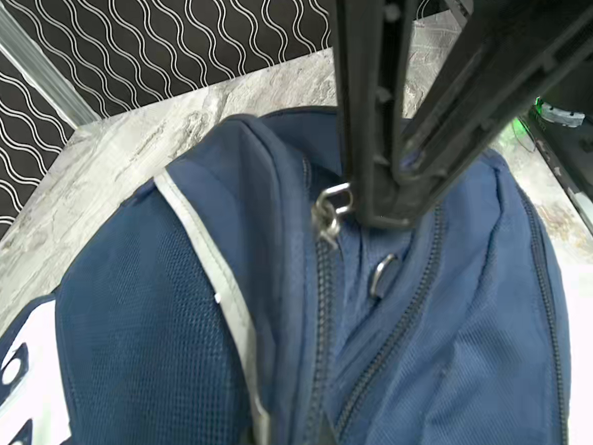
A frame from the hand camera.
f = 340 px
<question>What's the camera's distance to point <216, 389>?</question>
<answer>10.2 centimeters</answer>
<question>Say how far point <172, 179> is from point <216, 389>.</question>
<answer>8.4 centimeters</answer>
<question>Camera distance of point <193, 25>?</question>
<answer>58.3 centimeters</answer>
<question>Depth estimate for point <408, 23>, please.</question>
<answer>6.3 centimeters</answer>
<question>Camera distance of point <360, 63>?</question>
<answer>6.8 centimeters</answer>
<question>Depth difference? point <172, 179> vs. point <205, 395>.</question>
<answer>4.4 centimeters</answer>
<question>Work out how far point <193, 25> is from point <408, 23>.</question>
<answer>62.9 centimeters</answer>
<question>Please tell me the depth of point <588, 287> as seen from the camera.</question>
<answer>22.8 centimeters</answer>
